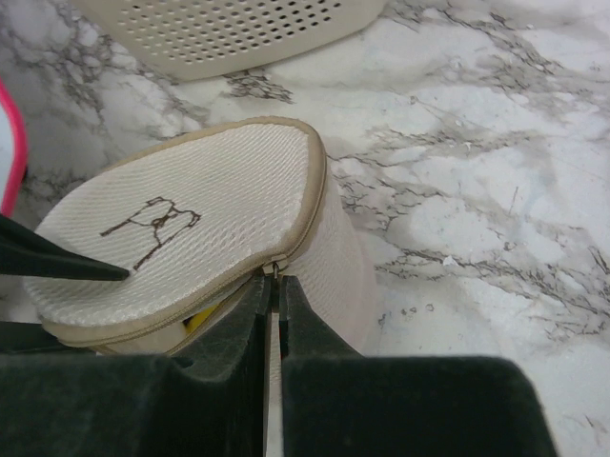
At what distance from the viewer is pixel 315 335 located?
0.09 m

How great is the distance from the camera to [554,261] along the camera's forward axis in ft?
0.95

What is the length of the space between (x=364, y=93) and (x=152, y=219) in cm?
23.3

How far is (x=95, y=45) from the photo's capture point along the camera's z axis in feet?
1.44

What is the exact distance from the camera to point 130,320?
14.6 centimetres

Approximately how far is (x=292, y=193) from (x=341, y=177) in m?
0.18

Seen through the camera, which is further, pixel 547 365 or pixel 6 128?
pixel 547 365

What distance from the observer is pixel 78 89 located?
434 mm

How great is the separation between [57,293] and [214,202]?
0.07 m

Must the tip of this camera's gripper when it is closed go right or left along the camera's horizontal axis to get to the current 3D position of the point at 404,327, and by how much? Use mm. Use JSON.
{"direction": "right", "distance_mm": 84}

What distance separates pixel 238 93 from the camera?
0.38 metres

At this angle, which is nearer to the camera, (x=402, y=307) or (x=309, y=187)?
(x=309, y=187)

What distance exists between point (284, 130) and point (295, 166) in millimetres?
30

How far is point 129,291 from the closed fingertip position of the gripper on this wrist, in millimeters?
59

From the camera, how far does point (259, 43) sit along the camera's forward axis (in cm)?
33.8

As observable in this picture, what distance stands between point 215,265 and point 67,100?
392 mm

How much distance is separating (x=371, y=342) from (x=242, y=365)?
0.26 m

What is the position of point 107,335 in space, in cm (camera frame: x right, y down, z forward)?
(-7.2, 3.9, 14.7)

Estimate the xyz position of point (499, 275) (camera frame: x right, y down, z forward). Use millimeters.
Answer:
(140, 34, 298)

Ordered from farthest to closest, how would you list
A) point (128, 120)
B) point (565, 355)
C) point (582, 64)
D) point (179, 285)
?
point (128, 120), point (582, 64), point (565, 355), point (179, 285)

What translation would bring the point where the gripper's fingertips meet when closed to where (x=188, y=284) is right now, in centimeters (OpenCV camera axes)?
(-3.2, 0.1, 0.1)

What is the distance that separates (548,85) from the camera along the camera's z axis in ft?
1.03

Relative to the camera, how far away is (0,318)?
406 mm

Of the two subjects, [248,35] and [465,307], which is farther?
[248,35]

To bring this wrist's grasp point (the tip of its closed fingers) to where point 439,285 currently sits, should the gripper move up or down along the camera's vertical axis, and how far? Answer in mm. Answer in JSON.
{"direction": "down", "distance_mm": 23}

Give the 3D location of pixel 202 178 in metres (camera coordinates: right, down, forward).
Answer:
(-0.048, -0.023, 0.193)

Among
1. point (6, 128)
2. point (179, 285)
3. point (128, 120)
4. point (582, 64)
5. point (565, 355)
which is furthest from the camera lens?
point (128, 120)
